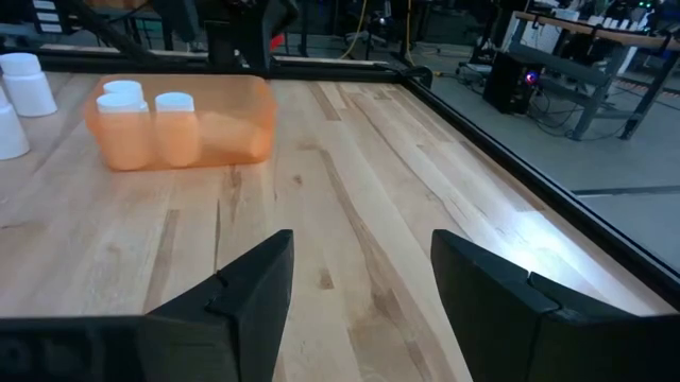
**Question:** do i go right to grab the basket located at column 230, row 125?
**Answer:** no

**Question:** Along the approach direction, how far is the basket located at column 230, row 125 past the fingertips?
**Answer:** 282 mm forward.

